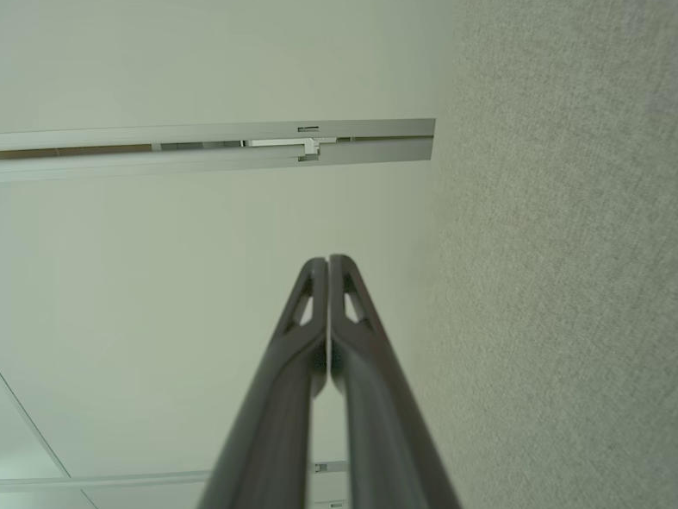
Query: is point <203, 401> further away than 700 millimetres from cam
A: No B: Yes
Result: B
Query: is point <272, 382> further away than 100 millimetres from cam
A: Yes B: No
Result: B
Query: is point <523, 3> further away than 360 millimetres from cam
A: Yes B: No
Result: B
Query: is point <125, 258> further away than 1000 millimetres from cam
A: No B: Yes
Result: A
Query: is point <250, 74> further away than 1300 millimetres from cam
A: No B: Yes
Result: A
